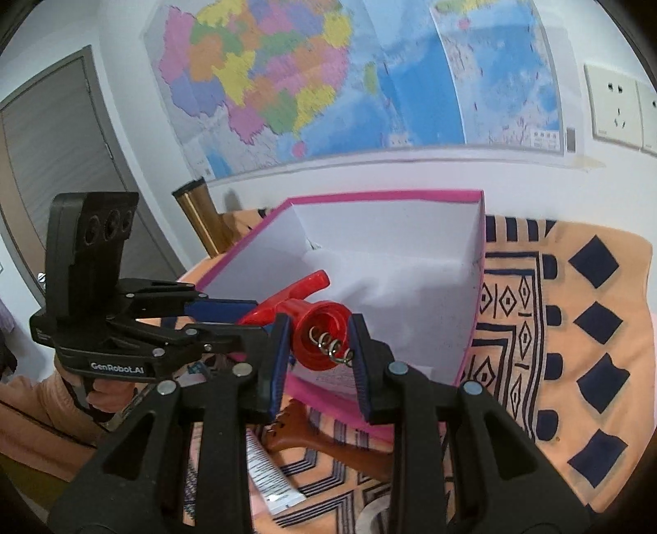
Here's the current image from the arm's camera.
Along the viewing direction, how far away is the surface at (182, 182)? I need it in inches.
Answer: Roughly 33 inches.
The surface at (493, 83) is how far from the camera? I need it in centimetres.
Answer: 18 centimetres.
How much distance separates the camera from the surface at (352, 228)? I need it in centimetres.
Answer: Approximately 37 centimetres.
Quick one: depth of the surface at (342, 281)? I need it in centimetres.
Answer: Maybe 36 centimetres.
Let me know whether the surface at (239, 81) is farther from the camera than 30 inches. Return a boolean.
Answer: false
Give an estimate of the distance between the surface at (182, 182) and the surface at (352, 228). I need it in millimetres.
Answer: Around 771 millimetres.
